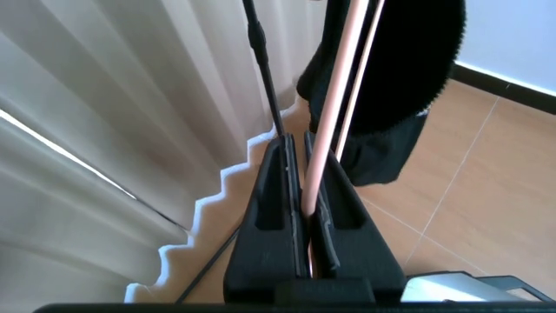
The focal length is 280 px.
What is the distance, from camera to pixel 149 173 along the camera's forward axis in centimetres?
88.3

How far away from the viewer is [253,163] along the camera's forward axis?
1.350 m

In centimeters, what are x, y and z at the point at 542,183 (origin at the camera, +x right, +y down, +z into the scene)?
(102.1, 10.0, 105.3)

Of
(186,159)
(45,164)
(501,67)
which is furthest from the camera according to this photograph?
(501,67)

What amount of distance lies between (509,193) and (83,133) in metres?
1.408

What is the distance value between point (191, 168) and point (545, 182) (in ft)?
4.381

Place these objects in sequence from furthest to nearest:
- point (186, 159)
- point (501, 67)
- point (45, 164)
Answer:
point (501, 67), point (186, 159), point (45, 164)

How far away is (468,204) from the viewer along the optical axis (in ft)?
3.485

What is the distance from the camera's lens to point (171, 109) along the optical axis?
0.820m

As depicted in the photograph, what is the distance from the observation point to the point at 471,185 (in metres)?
1.095

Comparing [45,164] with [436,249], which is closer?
[45,164]

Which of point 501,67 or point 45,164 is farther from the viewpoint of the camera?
point 501,67

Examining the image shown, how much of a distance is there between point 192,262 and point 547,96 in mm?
1640

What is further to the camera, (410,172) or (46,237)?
(410,172)

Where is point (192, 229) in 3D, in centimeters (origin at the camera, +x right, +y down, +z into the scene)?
(-35.4, 31.4, 122.2)

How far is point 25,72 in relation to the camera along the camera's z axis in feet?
1.630

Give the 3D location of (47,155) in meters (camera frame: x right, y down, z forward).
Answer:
(-0.484, -0.003, 0.598)

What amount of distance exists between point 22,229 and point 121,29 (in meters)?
0.516

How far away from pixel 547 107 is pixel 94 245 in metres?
1.817

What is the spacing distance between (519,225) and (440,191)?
271 mm

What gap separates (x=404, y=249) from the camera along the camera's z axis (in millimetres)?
1029

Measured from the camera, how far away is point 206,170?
1.122 meters

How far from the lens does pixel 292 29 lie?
111.1 centimetres
